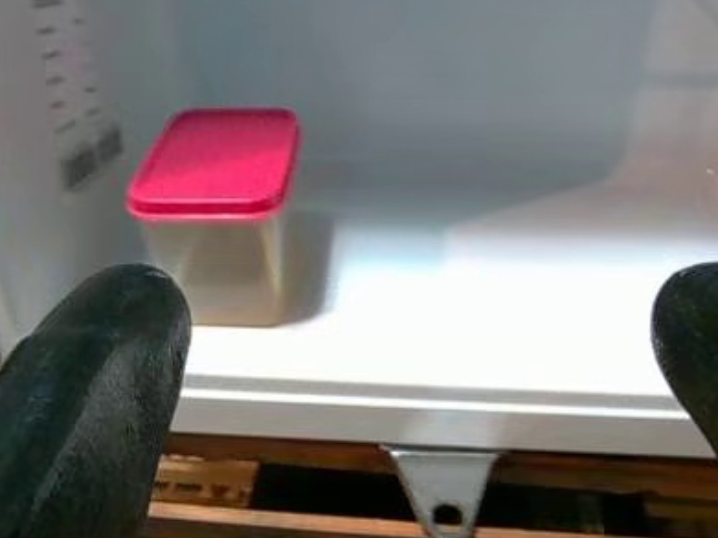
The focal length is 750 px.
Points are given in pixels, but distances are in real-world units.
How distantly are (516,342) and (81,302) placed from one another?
237 millimetres

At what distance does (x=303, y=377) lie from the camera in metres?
0.28

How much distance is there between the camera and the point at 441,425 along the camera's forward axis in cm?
27.3

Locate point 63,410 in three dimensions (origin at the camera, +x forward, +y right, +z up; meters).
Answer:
(0.066, -0.026, -0.012)

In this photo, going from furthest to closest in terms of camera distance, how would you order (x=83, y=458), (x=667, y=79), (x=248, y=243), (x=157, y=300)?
1. (x=667, y=79)
2. (x=248, y=243)
3. (x=157, y=300)
4. (x=83, y=458)

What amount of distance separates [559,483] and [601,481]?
1.5 cm

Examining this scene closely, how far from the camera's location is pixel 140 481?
8.3 cm

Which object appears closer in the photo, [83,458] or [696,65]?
[83,458]

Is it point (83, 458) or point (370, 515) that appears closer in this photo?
point (83, 458)

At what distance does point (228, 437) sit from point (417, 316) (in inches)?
3.59

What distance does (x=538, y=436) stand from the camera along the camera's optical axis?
0.890 ft

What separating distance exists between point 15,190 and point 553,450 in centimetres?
23.3

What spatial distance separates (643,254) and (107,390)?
324mm

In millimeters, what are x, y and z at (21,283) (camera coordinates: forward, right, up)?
(306, -138, -6)

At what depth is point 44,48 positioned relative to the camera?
31.1 cm

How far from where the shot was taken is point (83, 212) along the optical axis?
342mm

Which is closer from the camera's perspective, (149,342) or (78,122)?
(149,342)

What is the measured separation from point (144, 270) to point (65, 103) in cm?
26.3

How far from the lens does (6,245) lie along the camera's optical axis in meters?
0.30

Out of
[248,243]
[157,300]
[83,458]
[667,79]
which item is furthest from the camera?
[667,79]

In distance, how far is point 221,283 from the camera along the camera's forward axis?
29.6 centimetres

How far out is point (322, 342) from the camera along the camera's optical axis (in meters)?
0.30

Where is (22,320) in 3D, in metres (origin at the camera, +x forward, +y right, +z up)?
(0.311, -0.139, -0.021)
